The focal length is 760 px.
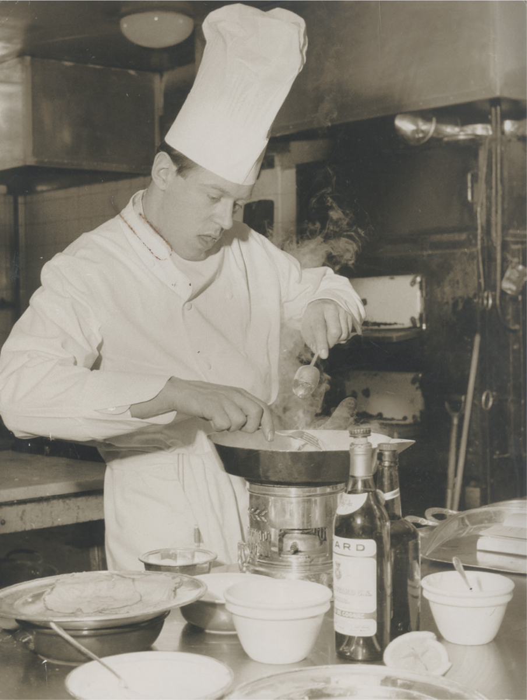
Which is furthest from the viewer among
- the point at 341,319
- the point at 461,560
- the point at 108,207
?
the point at 108,207

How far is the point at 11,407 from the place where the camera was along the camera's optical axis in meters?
1.63

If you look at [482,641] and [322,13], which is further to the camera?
[322,13]

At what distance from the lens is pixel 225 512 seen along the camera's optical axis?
2023 mm

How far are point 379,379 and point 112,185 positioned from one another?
1886mm

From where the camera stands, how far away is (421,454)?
3393 mm

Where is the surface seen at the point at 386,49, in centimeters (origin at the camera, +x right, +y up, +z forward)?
(56, 136, 346)

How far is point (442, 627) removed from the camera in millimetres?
1104

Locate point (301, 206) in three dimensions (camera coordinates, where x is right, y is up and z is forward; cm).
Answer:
(18, 69, 367)

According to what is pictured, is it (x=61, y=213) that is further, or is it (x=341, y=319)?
(x=61, y=213)

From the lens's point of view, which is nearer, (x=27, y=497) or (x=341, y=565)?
(x=341, y=565)

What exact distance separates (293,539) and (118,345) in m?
0.86

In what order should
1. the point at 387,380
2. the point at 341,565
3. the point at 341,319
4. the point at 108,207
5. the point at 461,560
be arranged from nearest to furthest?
the point at 341,565, the point at 461,560, the point at 341,319, the point at 387,380, the point at 108,207

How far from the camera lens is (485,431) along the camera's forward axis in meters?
3.27

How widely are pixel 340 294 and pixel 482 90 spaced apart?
1514 mm

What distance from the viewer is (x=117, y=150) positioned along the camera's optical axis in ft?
13.4

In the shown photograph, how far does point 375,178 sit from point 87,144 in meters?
1.56

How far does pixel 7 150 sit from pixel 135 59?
2.69 ft

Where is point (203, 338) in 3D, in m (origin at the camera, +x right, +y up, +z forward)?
(-0.16, 0.03, 2.10)

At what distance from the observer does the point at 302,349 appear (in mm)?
3549

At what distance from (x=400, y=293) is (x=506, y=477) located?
928 millimetres

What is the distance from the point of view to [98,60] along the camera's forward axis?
3.99 metres

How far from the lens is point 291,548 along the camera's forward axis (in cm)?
135
